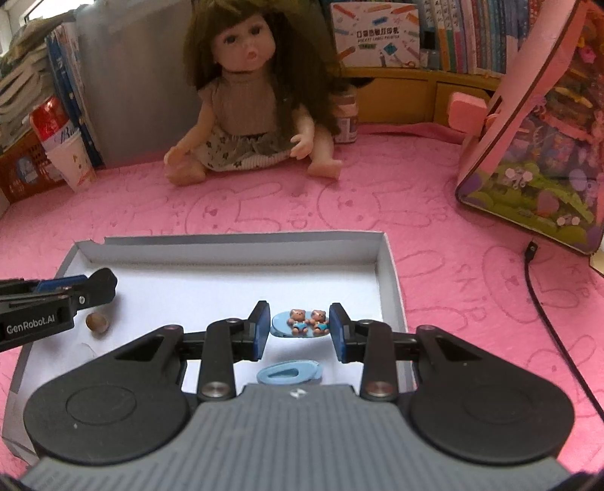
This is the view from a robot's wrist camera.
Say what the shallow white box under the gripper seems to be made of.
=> It seems to be made of cardboard.
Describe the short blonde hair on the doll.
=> The doll's hair is long and brown.
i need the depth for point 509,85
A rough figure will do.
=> 18 cm
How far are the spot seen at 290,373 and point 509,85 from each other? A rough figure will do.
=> 31 cm
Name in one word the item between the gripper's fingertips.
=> Clip
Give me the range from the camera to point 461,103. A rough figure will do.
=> 22 cm
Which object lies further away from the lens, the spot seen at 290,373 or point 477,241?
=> point 477,241
